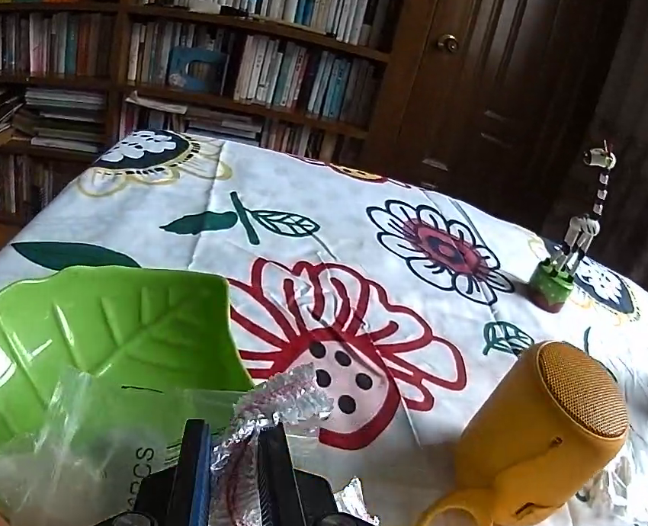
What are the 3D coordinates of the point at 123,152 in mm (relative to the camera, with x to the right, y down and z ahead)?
(-199, -116, 437)

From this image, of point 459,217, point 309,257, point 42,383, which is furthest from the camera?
point 459,217

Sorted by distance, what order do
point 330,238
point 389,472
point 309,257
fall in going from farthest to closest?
point 330,238
point 309,257
point 389,472

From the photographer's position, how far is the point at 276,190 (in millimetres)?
439

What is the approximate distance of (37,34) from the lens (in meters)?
1.183

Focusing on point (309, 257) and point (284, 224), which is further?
point (284, 224)

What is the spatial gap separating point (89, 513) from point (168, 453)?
0.033 meters

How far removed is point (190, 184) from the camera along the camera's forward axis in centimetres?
40.9

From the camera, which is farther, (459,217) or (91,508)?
(459,217)

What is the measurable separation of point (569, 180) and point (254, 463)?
1.740 meters

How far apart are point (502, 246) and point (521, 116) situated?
1363 mm

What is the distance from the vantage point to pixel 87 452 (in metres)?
0.130

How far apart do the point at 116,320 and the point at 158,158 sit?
0.267m

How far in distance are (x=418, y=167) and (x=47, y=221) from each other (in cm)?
151.2

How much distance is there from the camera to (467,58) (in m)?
1.499

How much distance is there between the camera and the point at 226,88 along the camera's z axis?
1.346 meters

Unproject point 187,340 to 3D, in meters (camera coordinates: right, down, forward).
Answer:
(-0.067, 0.038, 0.222)

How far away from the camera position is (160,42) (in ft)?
4.134

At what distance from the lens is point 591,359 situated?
0.696 feet

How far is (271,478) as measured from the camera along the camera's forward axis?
3.56 inches

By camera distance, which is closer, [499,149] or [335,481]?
[335,481]

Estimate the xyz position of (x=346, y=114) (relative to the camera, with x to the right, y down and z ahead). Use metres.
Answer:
(0.082, -0.462, 1.422)

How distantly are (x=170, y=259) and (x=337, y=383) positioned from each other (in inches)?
5.49
